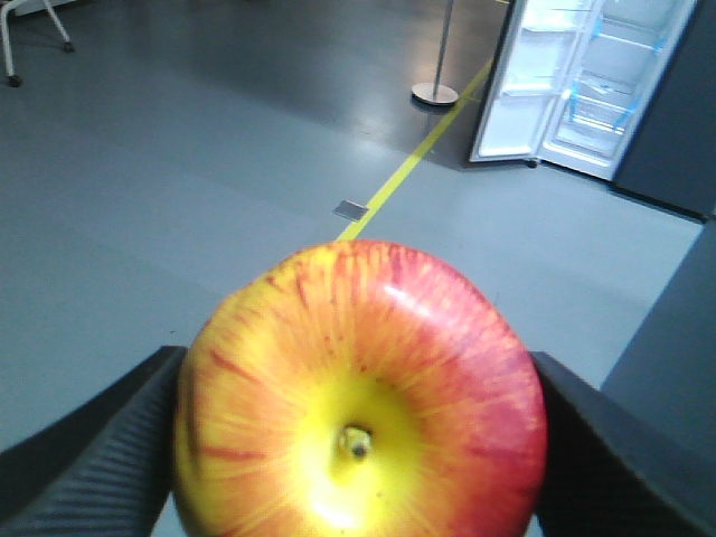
As seen in the photo, which lies farther from the camera: the surface at (572, 358) or the surface at (298, 131)? The surface at (298, 131).
Depth estimate for the surface at (368, 85), please. 3.22 m.
Please tell me the depth of the surface at (509, 489) as seen from the camera. 0.09 m.
